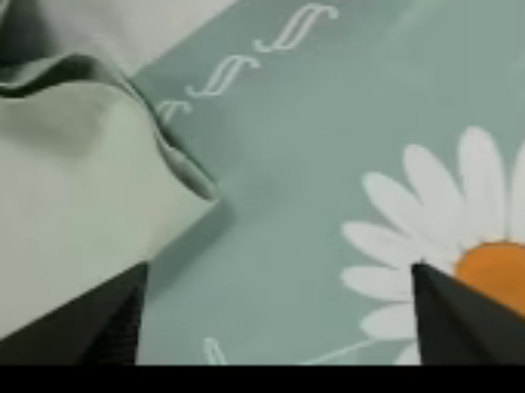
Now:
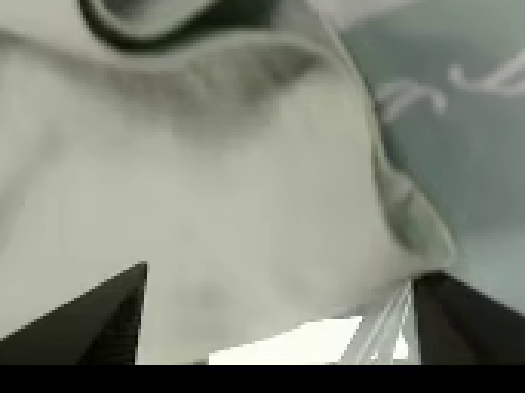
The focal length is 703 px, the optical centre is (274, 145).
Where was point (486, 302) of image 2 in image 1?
on the gripper
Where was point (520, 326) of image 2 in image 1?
on the gripper
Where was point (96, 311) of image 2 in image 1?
on the gripper
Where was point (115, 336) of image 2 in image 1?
on the gripper
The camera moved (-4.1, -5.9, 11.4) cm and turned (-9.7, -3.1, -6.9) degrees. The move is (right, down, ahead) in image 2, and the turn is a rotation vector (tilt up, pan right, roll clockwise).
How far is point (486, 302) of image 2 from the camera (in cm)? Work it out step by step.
In image 1: it moves with the camera, so can't triangulate
Depth ≈ 16.4 cm
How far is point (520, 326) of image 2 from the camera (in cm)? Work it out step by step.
In image 1: it moves with the camera, so can't triangulate
Depth ≈ 14.9 cm
